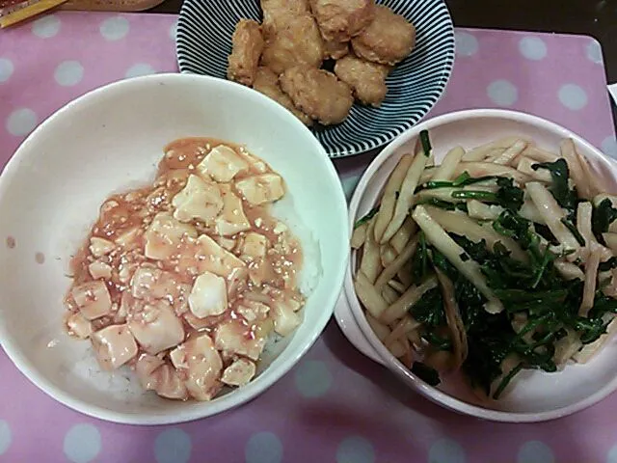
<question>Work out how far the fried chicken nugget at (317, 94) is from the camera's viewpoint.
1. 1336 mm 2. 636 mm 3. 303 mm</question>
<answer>2</answer>
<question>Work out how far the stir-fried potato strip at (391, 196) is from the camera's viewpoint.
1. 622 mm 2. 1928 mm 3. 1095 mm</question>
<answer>1</answer>
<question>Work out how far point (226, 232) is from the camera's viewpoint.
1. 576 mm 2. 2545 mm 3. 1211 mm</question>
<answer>1</answer>
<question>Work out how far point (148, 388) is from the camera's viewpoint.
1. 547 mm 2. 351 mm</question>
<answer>1</answer>
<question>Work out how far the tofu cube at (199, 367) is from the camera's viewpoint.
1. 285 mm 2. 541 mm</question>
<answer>2</answer>
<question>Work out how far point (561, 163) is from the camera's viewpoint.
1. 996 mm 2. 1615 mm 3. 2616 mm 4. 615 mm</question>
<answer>4</answer>
